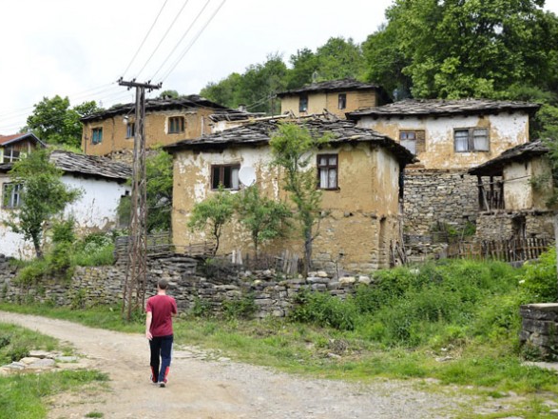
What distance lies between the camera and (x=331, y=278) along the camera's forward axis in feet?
52.6

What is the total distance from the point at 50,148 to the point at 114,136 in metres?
16.6

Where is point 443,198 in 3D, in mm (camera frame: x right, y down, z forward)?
(8281, -551, 27194)

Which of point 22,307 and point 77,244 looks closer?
point 22,307

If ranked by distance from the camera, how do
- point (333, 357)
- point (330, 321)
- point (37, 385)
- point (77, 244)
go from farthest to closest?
point (77, 244)
point (330, 321)
point (333, 357)
point (37, 385)

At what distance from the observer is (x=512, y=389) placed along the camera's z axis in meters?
8.07

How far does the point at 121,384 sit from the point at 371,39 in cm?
3954

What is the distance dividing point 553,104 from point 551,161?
13.1m

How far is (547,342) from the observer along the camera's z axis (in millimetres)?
9473

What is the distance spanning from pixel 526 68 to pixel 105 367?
31.5 m

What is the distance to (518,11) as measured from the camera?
3257cm

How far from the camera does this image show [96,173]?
86.4ft

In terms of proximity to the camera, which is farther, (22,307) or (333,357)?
(22,307)

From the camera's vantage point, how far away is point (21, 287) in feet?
69.1

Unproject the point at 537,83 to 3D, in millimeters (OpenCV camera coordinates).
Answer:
(16697, -8134, 34888)

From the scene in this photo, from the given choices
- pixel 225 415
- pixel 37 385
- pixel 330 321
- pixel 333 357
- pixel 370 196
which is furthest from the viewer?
pixel 370 196

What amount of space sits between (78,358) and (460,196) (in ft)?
68.7

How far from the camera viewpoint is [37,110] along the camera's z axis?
4897cm

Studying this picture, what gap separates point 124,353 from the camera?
1180 cm

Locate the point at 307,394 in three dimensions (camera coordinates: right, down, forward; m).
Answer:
(0.44, 2.88, 8.42)

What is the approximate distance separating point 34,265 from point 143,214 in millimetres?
7407

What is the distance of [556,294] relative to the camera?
1067 cm

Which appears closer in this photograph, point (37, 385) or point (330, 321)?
point (37, 385)
